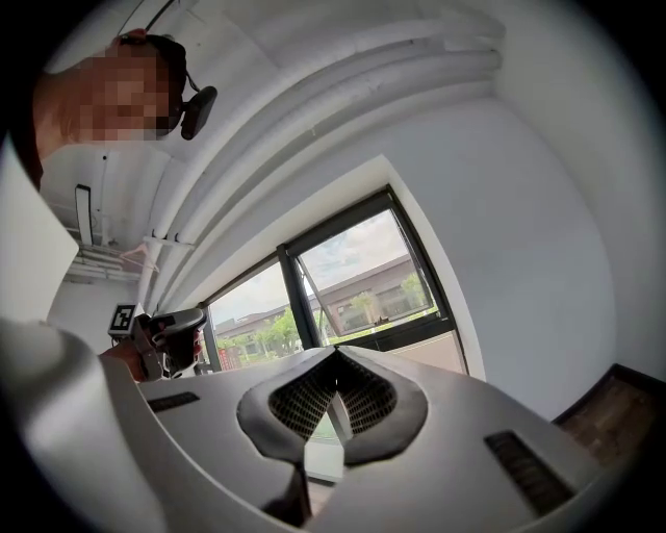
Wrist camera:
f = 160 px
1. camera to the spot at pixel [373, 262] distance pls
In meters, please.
1.103
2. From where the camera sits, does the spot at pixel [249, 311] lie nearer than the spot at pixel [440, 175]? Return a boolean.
False
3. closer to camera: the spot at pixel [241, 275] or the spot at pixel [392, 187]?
spot at pixel [392, 187]
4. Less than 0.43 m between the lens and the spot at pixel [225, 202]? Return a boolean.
False
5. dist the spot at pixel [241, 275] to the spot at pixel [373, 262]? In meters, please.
1.238
